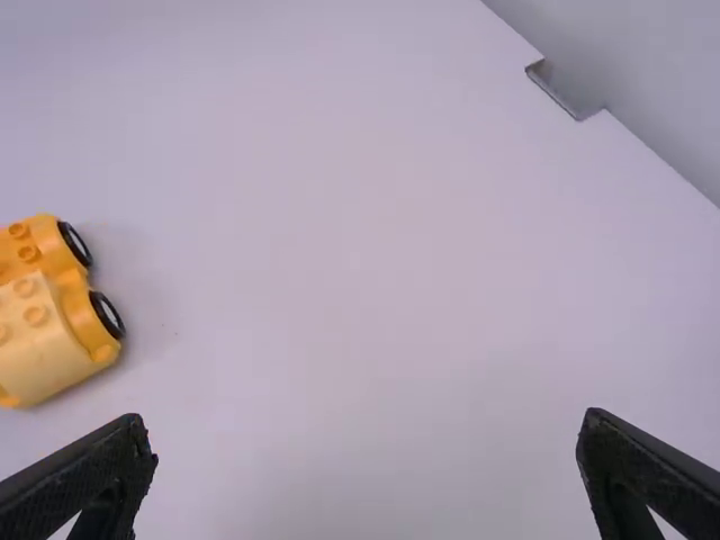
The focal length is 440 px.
How far does the TCP still need to travel forward to reach the level of the paler yellow block near (37, 336)?
Answer:
About 9.0 centimetres, forward only.
Is the paler yellow block near (37, 336) leftward or rightward of the gripper?
Answer:
Easy: left.
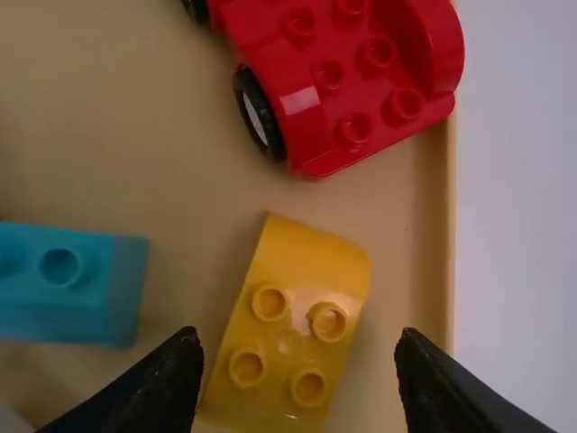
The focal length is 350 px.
Is the teal plastic brick near (76, 284) leftward or rightward of the gripper?
Answer:
Easy: left.
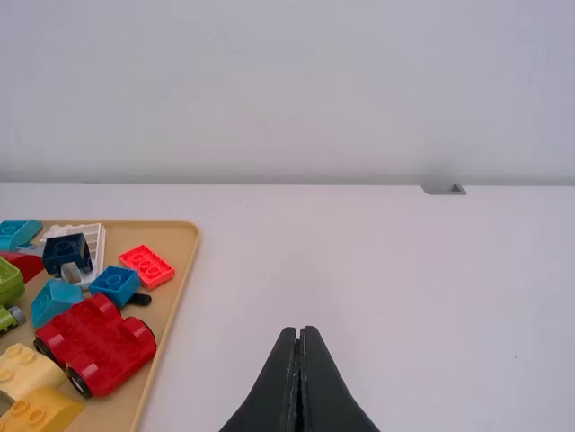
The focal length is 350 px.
Is the tan tray near (172, 301) leftward or rightward of the gripper?
Answer:
Easy: left.
